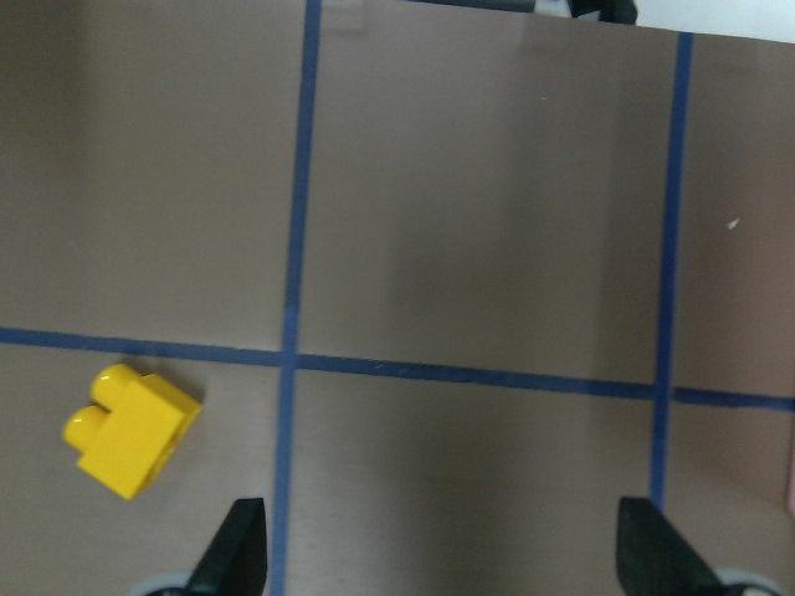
fingertips to the yellow block, forward component along the gripper's pointing direction only? (in cm) Number only. 17.2
How far should the hand move laterally to line up with the yellow block? (in cm) Number only. Positive means left. 17.5
